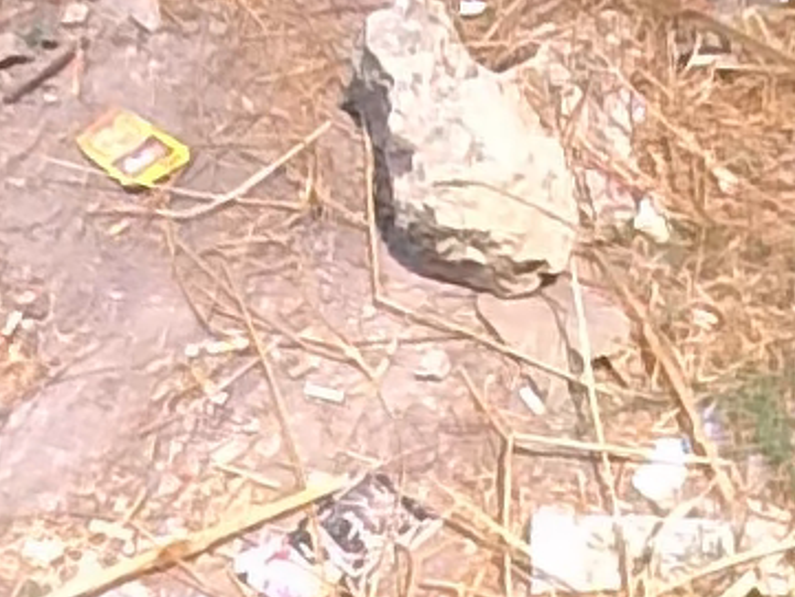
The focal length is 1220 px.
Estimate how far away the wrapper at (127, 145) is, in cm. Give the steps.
Edges: (91, 125), (173, 177)
Physical span ~ 9.2 cm
Apparent span = sqrt((173 - 91)**2 + (177 - 125)**2) = 97 px
Distance = focal length * physical span / apparent span = 1220 * 9.2 / 97 = 115.7 cm
